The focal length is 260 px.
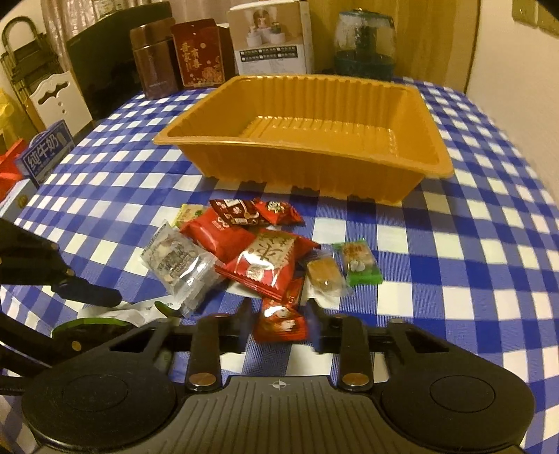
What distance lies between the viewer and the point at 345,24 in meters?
0.337

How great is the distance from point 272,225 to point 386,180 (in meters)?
0.104

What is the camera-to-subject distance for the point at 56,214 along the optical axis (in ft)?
0.890

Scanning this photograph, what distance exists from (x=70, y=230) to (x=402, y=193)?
37.1 cm

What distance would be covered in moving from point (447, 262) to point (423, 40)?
542mm

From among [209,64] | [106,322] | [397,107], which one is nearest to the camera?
[106,322]

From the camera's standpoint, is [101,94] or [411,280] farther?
[101,94]

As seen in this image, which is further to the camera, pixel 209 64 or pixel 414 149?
pixel 209 64

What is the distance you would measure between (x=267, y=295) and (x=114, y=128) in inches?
19.49

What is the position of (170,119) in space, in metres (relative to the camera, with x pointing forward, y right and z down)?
(0.403, -0.194, -0.220)

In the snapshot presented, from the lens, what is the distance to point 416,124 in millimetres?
235

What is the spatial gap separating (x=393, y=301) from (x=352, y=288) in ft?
0.106

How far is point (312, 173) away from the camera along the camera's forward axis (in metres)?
0.225

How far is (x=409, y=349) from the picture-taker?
6.6cm

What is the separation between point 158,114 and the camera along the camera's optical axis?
16.88 inches

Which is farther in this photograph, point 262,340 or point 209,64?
point 209,64

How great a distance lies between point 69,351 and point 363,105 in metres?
0.402

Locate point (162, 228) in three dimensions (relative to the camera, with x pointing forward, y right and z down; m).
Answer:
(0.213, -0.101, -0.012)

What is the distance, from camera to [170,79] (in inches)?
18.41

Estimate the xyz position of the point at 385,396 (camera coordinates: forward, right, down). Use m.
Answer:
(0.049, 0.024, 0.035)

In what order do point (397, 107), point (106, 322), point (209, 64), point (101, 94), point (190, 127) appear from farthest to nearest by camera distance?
point (101, 94) > point (209, 64) > point (397, 107) > point (190, 127) > point (106, 322)

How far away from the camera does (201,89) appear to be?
0.490 m

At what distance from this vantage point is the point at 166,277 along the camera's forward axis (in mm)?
178
